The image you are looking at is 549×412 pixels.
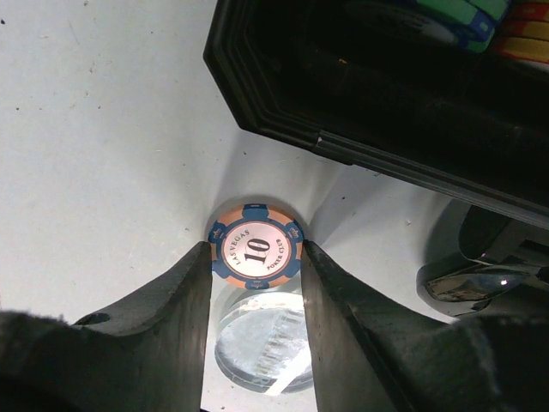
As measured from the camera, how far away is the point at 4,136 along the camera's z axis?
12.6 centimetres

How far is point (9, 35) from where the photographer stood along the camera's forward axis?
0.112 meters

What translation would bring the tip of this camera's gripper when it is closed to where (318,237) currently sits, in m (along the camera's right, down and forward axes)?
(0.025, -0.005, 0.001)

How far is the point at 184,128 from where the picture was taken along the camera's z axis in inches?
5.01

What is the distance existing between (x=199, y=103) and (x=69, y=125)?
47mm

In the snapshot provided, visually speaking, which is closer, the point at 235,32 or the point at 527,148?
the point at 235,32

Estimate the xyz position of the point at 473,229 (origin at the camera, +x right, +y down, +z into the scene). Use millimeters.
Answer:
(56, 7, 107)

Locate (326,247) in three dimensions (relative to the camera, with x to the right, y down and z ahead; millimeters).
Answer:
(21, 17, 153)

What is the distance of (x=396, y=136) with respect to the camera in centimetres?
8.5

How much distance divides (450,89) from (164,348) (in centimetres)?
8.4

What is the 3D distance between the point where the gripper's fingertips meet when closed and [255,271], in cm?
1.0

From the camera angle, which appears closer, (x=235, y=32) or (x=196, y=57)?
(x=235, y=32)

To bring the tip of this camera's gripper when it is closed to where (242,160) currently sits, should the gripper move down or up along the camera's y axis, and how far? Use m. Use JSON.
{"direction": "up", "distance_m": 0.034}

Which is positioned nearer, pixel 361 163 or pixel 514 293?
pixel 361 163

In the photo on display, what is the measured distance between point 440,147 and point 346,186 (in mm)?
54

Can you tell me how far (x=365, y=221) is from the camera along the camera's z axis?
14.7cm

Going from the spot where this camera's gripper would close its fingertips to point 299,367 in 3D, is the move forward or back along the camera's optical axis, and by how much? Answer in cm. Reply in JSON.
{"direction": "forward", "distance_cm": 3.0}

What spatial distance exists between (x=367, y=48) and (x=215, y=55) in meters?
0.035

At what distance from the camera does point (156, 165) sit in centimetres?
13.3

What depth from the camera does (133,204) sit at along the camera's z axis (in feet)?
0.460

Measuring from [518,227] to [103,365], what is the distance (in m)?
0.097

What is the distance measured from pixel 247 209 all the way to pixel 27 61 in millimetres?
88

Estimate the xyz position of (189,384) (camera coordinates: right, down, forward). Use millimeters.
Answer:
(-21, 43, 88)

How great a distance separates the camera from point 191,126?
0.417 feet

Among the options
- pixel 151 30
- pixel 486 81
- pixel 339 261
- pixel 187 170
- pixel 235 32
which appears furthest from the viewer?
pixel 339 261

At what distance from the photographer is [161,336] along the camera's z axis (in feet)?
0.213

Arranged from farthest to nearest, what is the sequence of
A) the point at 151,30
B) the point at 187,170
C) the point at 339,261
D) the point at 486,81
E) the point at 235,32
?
the point at 339,261 → the point at 187,170 → the point at 151,30 → the point at 486,81 → the point at 235,32
